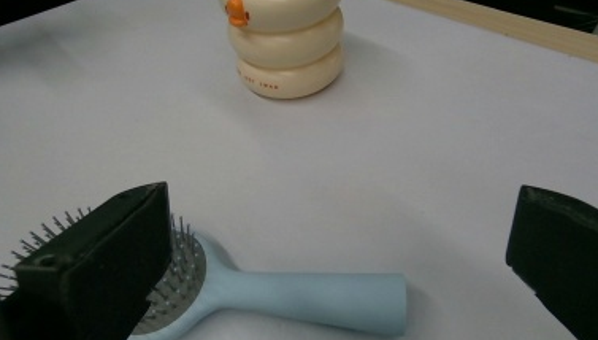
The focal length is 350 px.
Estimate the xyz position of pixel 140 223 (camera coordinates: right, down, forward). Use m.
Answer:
(-0.034, 0.011, 0.075)

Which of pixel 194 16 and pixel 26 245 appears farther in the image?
pixel 194 16

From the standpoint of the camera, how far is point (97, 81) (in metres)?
0.375

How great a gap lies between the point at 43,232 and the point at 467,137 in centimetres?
32.1

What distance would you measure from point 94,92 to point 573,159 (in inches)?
16.98

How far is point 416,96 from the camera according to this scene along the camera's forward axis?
0.300m

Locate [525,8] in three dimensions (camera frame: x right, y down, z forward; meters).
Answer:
(0.856, -0.608, 1.271)

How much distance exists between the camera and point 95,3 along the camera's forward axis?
0.523 metres

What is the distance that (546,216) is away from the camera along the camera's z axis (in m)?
0.069

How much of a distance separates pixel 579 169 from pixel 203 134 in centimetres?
28.4

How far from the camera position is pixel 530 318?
6.90 inches

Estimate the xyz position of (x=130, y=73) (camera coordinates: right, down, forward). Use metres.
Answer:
(-0.185, -0.105, 0.379)

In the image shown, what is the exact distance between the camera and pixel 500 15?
402 millimetres

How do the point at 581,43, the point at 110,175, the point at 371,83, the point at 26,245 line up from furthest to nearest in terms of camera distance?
1. the point at 581,43
2. the point at 371,83
3. the point at 110,175
4. the point at 26,245

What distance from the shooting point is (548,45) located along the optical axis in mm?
352

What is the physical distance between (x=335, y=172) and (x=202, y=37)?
0.268 m

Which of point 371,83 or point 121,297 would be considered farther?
point 371,83

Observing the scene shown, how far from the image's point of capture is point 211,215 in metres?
0.243

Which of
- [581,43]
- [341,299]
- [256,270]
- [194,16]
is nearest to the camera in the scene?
[341,299]

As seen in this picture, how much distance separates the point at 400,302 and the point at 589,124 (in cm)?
21.7

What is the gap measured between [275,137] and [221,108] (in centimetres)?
6.8

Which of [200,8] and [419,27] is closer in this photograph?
[419,27]

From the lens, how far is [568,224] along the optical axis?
0.211 feet
